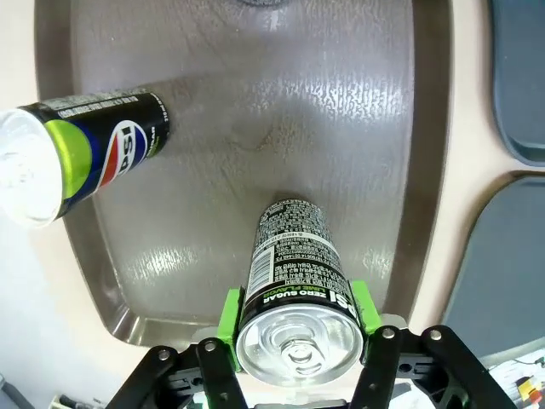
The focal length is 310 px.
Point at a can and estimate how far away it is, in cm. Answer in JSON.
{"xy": [300, 338], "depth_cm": 10.6}
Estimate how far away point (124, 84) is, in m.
0.188
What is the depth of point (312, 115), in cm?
19.5
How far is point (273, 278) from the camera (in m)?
0.117
